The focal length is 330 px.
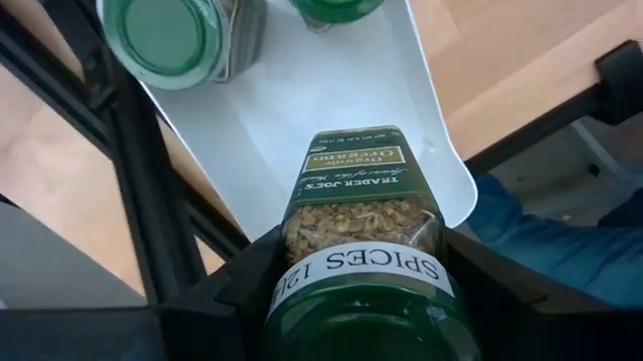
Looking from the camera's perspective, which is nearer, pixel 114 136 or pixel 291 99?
pixel 114 136

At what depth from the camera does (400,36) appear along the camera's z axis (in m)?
0.224

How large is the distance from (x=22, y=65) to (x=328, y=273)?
10.62 inches

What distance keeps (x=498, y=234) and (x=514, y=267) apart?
0.807 m

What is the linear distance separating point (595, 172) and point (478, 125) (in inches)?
47.28

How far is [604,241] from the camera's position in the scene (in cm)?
61.3

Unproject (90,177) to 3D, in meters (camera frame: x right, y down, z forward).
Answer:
(-0.198, -0.005, 0.274)

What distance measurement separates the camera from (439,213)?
8.4 centimetres

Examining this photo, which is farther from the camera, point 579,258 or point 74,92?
point 579,258

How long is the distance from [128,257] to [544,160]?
125.5 cm

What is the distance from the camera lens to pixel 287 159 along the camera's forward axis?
0.881ft

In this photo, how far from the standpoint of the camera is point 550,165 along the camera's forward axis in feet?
3.684

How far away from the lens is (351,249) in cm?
6.9

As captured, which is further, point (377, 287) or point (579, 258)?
point (579, 258)

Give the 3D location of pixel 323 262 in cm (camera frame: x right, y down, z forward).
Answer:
(0.0, 1.6, 6.8)

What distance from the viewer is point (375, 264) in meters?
0.064

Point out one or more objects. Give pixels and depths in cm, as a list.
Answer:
- lid (367, 323): 5.9 cm
- green-lidded spice jar (351, 191): 9.2 cm
- white tray (300, 110): 25.1 cm

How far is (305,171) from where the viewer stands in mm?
110
